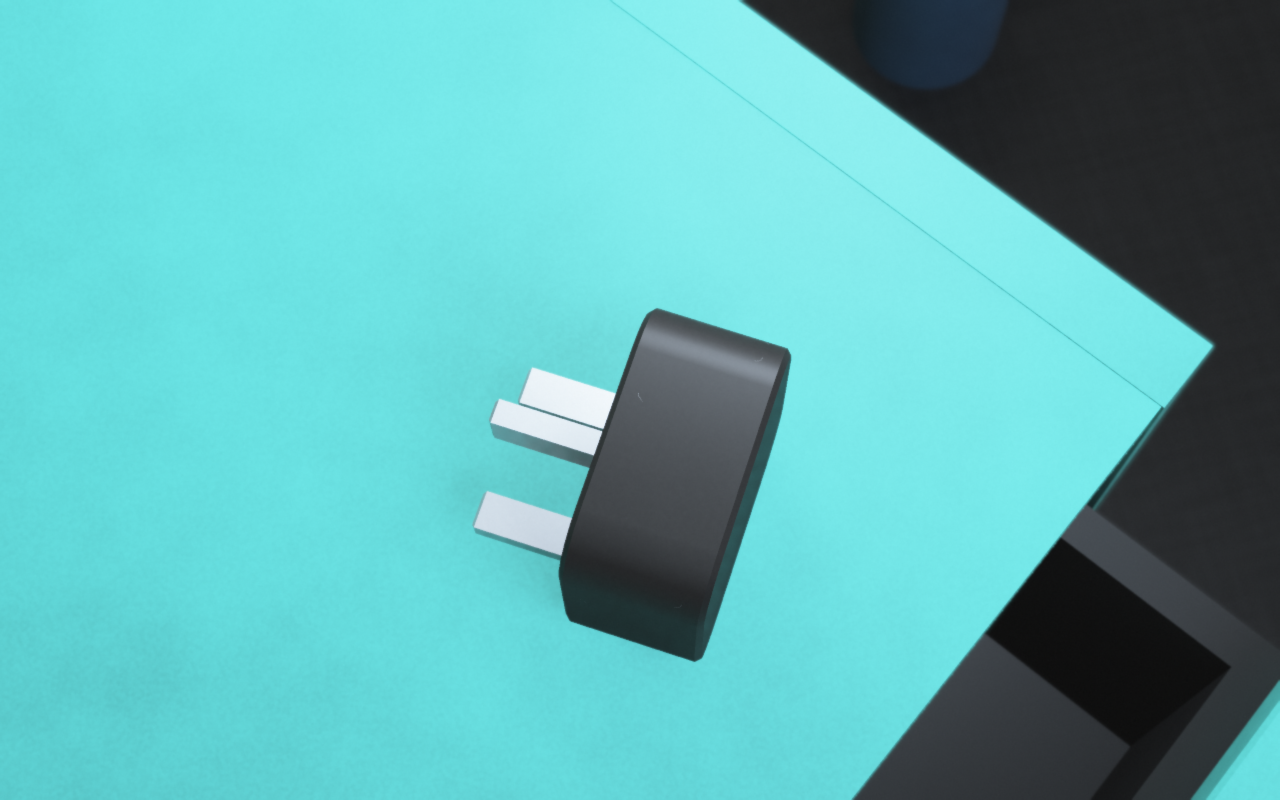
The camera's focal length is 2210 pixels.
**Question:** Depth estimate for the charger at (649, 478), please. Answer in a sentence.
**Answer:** It's 0.323 m away.

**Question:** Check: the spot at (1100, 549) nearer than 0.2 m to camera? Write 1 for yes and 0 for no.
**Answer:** 0

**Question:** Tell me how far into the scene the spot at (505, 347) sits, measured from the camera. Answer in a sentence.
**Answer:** The depth is 0.377 m.

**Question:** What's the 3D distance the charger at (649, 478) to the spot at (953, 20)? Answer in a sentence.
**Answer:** It comes to 0.772 m.

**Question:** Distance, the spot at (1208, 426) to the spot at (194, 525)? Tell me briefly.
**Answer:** Best guess: 0.783 m.

